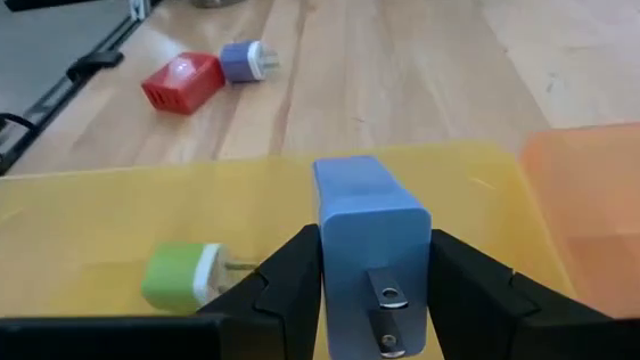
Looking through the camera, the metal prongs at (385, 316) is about 3.4 in away.
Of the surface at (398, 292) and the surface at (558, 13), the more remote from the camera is the surface at (558, 13).
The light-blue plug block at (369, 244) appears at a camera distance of 3.5 in.
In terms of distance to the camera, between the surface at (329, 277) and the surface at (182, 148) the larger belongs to the surface at (182, 148).
